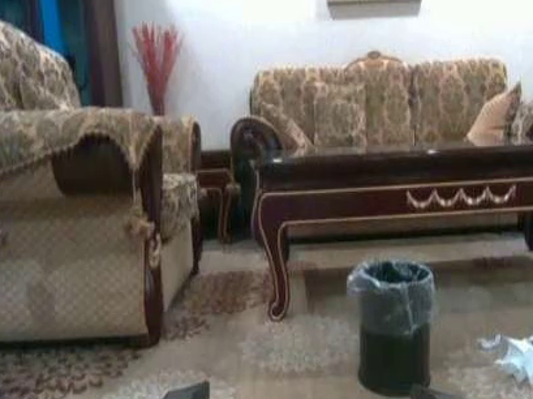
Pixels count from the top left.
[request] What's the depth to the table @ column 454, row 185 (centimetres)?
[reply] ~169.3 centimetres
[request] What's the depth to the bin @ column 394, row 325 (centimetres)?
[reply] ~118.4 centimetres
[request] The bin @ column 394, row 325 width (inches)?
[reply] ~8.1 inches
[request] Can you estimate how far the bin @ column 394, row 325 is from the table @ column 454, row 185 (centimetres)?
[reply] ~71.9 centimetres
